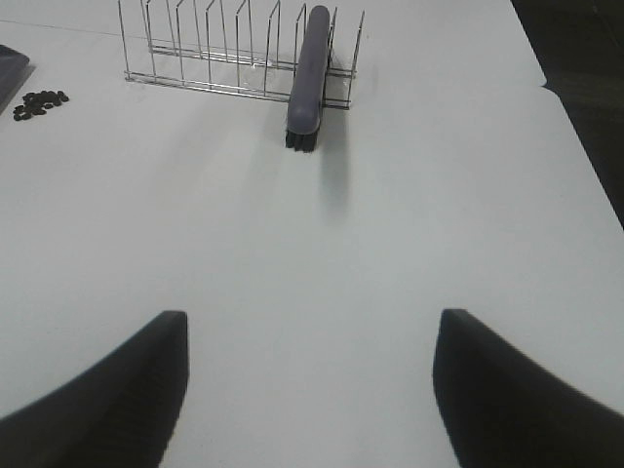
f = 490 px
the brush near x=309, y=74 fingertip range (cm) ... 39.5
